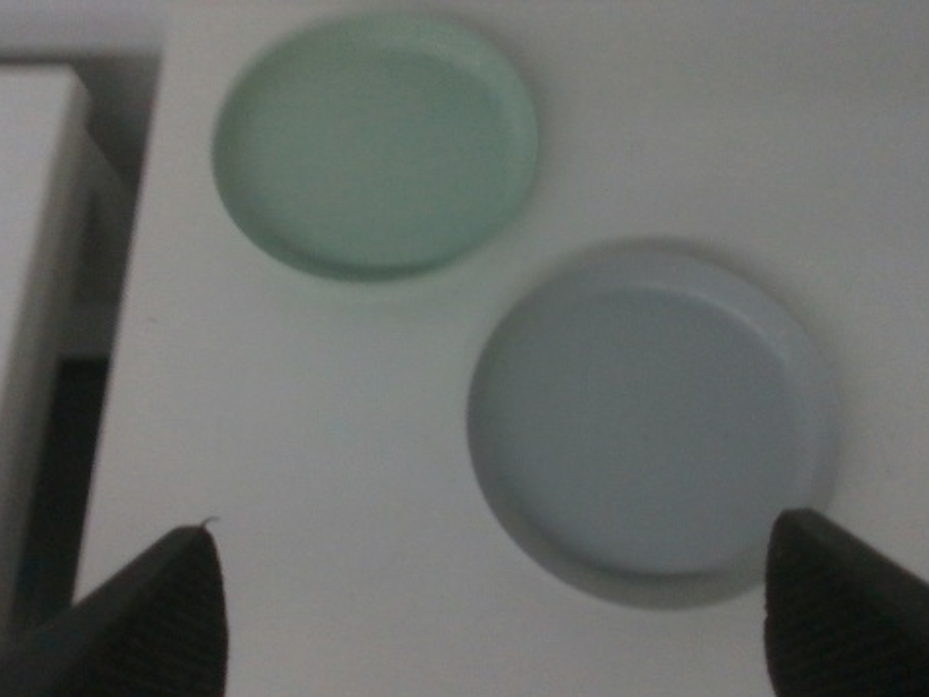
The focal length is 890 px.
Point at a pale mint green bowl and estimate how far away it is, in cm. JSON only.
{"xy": [376, 130], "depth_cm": 52.7}
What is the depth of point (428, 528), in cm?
44.4
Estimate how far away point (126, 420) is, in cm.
47.0
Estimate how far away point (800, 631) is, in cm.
10.8
